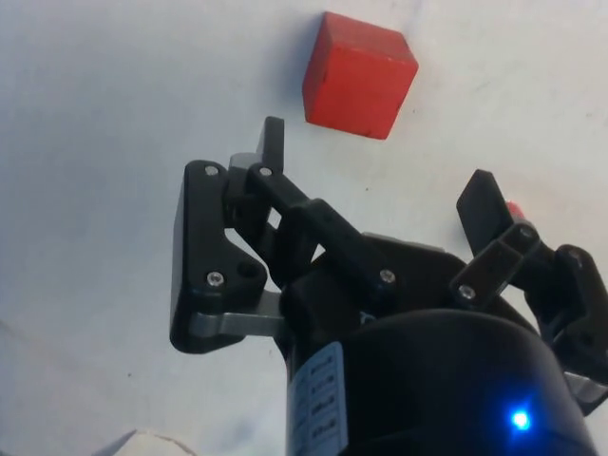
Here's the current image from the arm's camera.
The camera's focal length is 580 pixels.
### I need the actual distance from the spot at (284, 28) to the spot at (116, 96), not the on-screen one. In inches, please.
It's about 4.6 in.

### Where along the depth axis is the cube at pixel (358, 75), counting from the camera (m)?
Close to 0.321 m.

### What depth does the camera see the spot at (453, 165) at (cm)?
Estimated at 42.0 cm.

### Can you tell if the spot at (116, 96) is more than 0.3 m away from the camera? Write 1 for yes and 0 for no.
1

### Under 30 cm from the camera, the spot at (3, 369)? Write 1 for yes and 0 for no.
0

